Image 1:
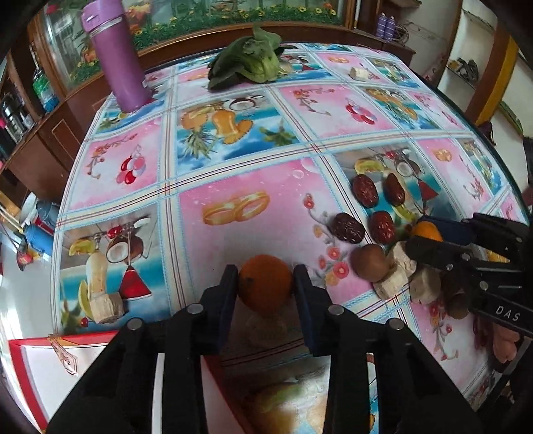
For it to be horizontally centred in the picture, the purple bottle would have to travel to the right.
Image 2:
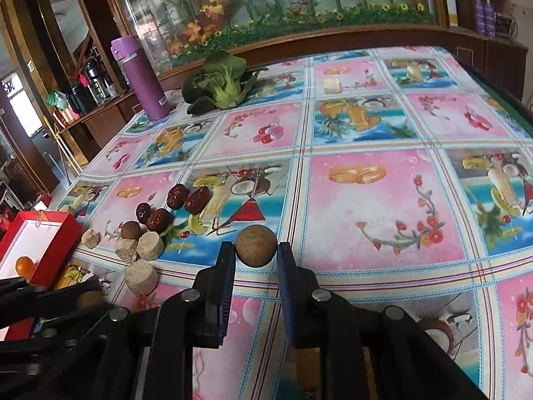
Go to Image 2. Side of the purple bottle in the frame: left.
